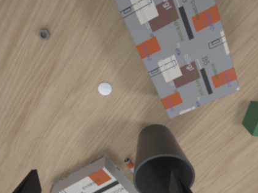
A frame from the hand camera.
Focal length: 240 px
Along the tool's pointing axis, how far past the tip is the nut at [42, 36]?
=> about 21.7 cm
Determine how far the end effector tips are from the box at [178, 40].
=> about 17.0 cm
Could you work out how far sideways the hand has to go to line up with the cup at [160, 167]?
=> 7.3 cm right
